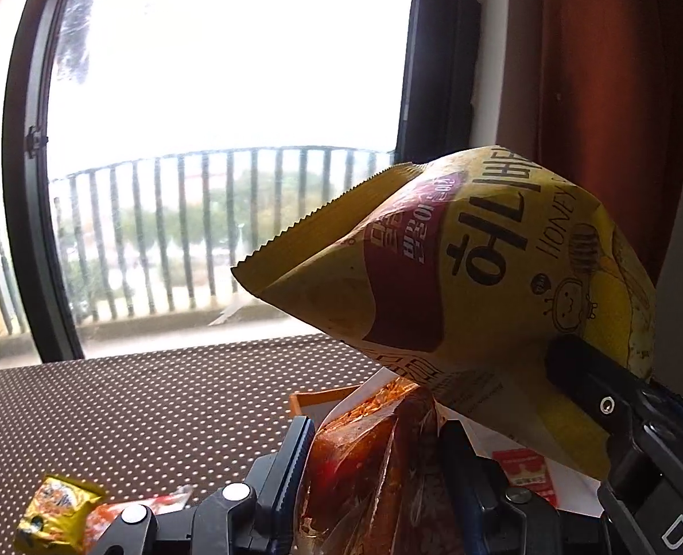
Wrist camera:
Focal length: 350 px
> Nearer to camera: pixel (465,144), or pixel (175,63)?
pixel (175,63)
> What's the spatial distance between pixel (332,487) and pixel (378,140)? I need it in millimetres.
about 677 mm
> How far off is pixel (573,67) from whoever took this picture? I need it in millimetres.
about 435 mm
> which is nearer, pixel (378,140) or pixel (332,487)
pixel (332,487)
> Camera distance of pixel (550,79)? I need it in millimetres.
about 472 mm
> What's the range from the camera to pixel (451,240)? I need it in millimetres.
about 87 mm
> What's the length of the vector from pixel (175,63) to pixel (550,79)? I need it in millimetres.
about 642 mm
